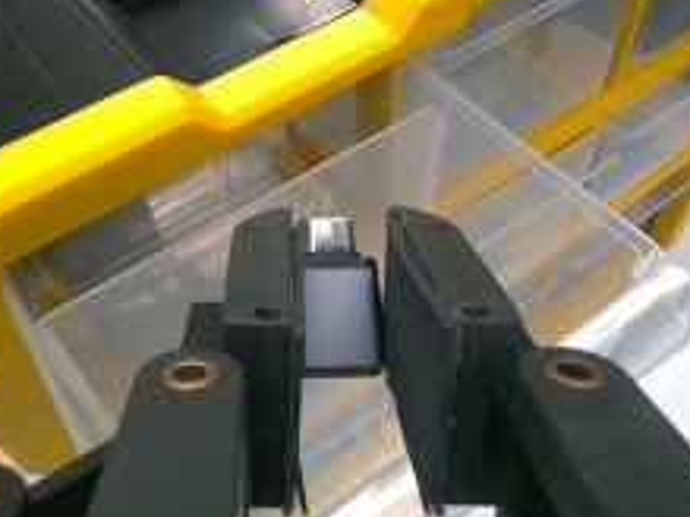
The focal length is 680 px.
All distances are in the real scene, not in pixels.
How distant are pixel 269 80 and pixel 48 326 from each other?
7.6 centimetres

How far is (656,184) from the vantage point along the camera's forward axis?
1.330ft

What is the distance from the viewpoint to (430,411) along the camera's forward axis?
0.272 feet

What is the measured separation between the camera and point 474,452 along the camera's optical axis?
8.2 centimetres

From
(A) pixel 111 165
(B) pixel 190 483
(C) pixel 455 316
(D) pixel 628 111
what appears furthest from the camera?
(D) pixel 628 111

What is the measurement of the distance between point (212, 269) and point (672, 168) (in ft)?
1.09

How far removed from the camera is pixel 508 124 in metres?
0.26

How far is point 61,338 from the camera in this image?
14.6cm

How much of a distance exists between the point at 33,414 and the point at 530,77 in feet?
0.66

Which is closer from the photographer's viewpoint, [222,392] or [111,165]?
[222,392]

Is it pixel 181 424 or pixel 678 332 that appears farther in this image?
pixel 678 332

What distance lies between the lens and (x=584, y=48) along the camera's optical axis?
0.26 meters

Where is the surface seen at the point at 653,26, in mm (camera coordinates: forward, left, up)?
(288, -125, 95)

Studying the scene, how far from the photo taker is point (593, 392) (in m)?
0.07

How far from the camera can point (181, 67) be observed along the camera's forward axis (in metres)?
0.17

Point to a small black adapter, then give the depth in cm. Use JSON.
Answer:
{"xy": [338, 310], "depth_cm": 9.4}

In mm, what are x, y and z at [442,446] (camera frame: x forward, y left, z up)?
(81, -11, -22)

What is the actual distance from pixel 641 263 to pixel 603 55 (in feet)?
0.51
